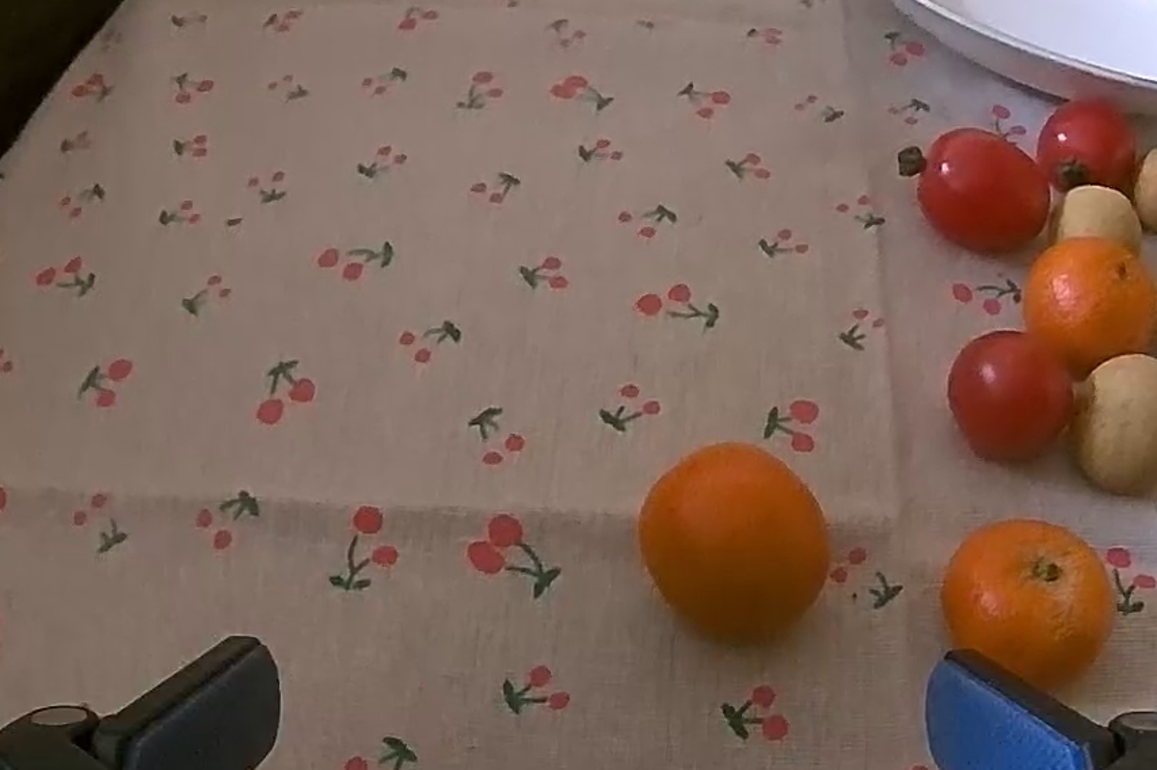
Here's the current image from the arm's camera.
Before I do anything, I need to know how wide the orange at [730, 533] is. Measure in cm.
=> 3.5 centimeters
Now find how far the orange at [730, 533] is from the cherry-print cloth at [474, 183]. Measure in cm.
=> 13.4 centimeters
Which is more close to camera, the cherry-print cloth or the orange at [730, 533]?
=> The orange
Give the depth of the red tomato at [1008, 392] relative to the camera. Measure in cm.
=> 20.0 centimeters
